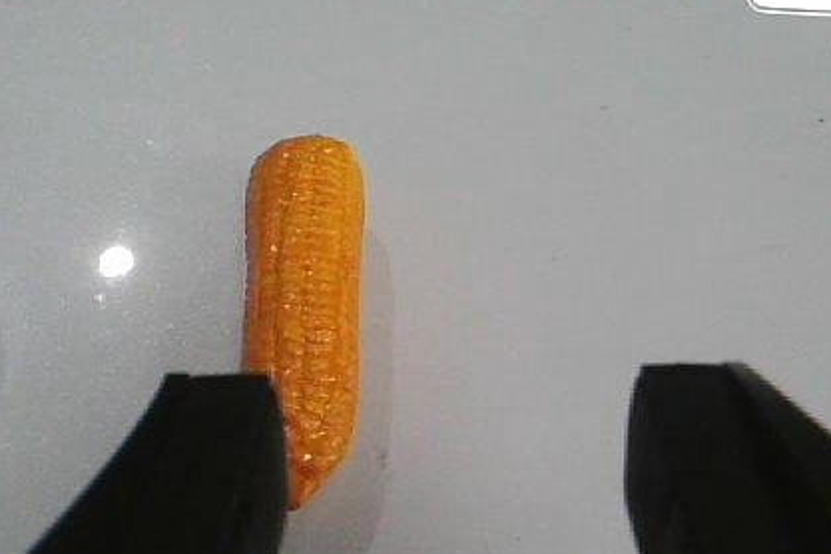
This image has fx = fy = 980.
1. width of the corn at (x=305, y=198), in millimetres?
About 38mm across.
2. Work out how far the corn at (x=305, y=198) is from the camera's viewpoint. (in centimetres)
34.9cm, roughly.
